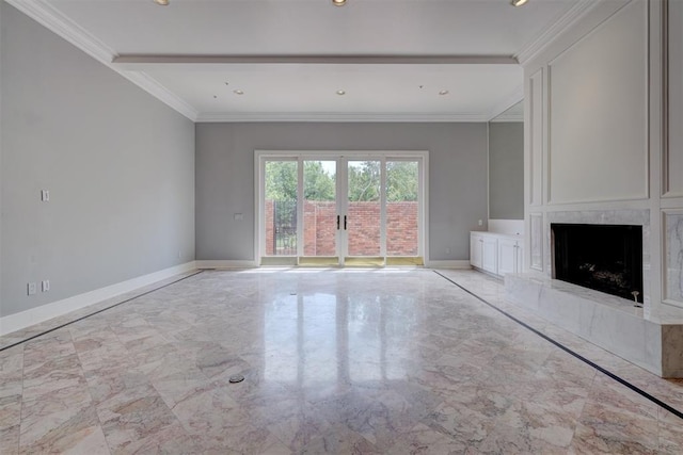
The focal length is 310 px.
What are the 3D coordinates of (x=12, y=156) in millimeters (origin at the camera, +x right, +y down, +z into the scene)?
(-3169, -688, 2998)

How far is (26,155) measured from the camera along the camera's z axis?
313 cm

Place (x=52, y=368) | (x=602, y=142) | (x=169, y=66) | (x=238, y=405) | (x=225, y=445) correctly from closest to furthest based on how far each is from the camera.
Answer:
(x=225, y=445)
(x=238, y=405)
(x=52, y=368)
(x=602, y=142)
(x=169, y=66)

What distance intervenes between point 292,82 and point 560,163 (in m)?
4.01

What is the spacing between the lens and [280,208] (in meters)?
7.02

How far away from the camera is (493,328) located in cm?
305

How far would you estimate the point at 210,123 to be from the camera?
6.85 metres

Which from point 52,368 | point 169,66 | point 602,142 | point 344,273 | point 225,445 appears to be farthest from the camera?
point 344,273

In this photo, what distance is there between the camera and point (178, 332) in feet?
9.77

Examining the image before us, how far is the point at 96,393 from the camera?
6.35 ft

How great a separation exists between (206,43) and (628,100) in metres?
4.54

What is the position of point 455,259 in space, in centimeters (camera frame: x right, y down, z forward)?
(252, 71, 689)

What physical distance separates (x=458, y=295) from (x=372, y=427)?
315 centimetres

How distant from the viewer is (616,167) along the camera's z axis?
286 centimetres

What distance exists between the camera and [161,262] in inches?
219

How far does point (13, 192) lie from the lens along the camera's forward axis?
9.87ft

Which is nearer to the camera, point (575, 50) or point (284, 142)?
point (575, 50)

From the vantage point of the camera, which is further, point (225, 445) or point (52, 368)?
point (52, 368)

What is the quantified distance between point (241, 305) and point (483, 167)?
577 centimetres

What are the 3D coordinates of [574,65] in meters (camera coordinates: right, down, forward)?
(2.51, -1.74, 3.35)

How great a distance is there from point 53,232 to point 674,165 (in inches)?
229

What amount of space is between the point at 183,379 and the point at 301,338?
3.32 ft
